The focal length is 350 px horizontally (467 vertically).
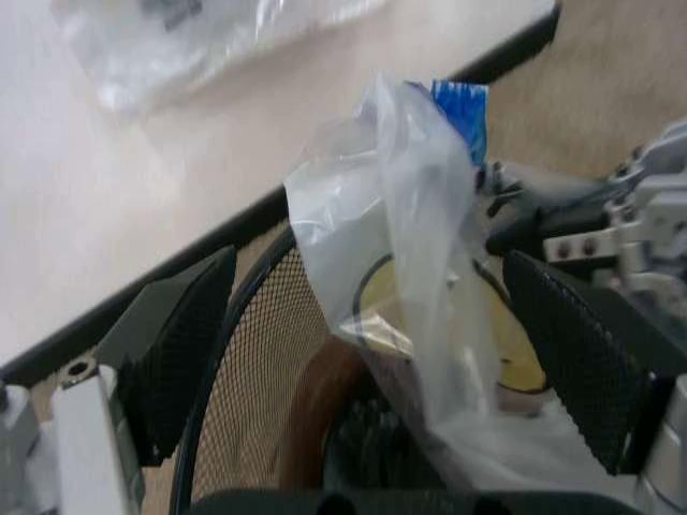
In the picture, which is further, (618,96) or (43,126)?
(618,96)

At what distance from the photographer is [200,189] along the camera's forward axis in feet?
1.553

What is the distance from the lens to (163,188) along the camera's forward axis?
0.449 meters

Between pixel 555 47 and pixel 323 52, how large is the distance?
467 millimetres

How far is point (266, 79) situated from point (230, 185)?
123 millimetres

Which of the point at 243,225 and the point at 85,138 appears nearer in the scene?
the point at 85,138

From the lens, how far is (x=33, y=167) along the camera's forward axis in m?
0.371

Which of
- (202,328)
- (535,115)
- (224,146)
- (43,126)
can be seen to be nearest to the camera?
(202,328)

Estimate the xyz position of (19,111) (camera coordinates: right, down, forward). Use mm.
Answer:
(-314, -111, 340)

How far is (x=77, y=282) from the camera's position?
0.466 m

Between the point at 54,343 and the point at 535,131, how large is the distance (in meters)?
0.770

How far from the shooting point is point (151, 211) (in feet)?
1.507

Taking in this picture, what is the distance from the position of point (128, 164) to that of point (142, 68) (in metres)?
0.120

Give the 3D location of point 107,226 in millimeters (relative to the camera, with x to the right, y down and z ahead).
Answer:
(-297, -34, 443)

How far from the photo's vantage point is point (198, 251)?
52.5 cm

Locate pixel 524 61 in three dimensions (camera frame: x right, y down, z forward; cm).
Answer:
(33.3, -27.3, 62.8)

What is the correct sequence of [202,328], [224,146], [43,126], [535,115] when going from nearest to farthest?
1. [202,328]
2. [43,126]
3. [224,146]
4. [535,115]

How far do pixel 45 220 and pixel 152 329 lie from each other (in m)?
0.442

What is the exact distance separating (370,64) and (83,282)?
0.455m

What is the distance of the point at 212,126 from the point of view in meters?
0.433

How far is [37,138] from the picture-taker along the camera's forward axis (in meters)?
0.358

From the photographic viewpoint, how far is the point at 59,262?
44.0 centimetres
